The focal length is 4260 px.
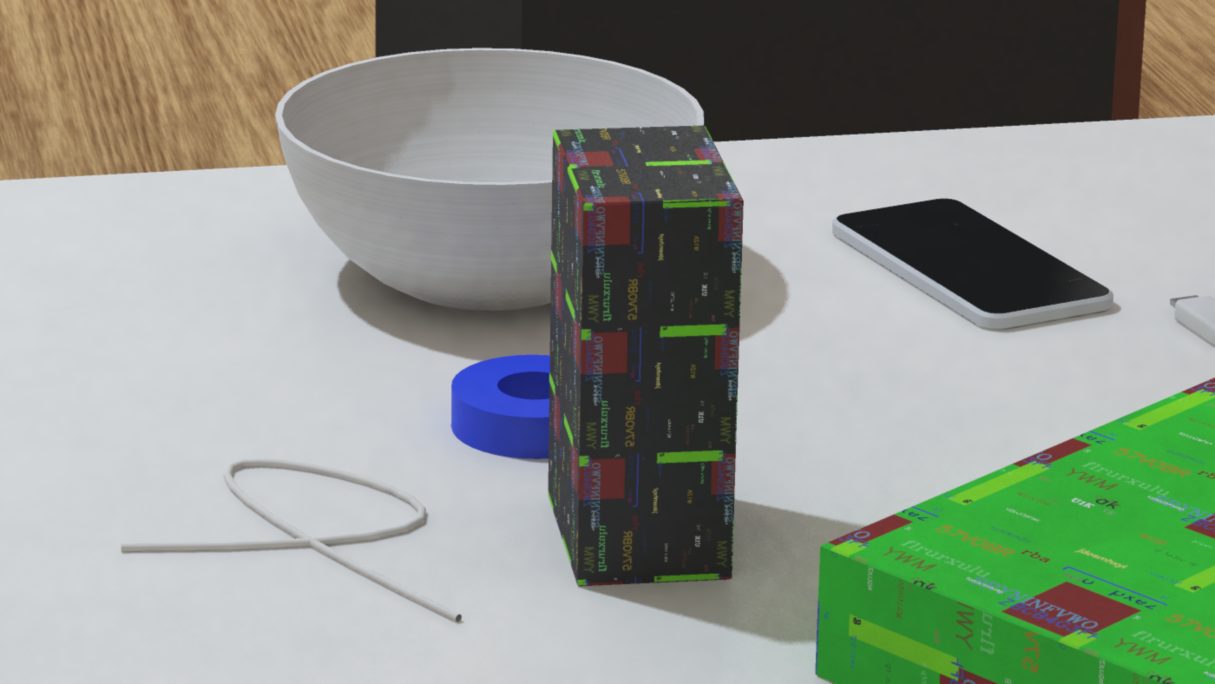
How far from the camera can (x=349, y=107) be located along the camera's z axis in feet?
6.665

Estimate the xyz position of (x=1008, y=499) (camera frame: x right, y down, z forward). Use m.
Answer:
(0.154, 0.060, 1.630)

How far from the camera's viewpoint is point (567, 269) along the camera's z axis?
1.674 metres

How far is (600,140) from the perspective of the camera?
1.690 metres

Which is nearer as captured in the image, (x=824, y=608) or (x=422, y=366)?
(x=824, y=608)

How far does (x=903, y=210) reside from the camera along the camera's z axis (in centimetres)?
207.0

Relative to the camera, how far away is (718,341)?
1.649m

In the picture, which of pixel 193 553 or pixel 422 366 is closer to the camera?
pixel 193 553

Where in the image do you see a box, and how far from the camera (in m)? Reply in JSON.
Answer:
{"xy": [644, 353], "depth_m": 1.647}

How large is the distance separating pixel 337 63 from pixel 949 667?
10.080ft

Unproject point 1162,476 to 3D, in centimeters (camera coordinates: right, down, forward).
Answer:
(21.6, 5.2, 165.4)

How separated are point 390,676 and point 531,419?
21.7 centimetres

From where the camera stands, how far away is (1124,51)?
142.67 inches

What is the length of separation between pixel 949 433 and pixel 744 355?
12.2cm

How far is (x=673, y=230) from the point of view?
5.346 feet

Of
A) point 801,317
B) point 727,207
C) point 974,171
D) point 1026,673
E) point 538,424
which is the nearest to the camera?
point 1026,673

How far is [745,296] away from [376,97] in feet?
0.685

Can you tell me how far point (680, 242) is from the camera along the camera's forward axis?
163.2 centimetres
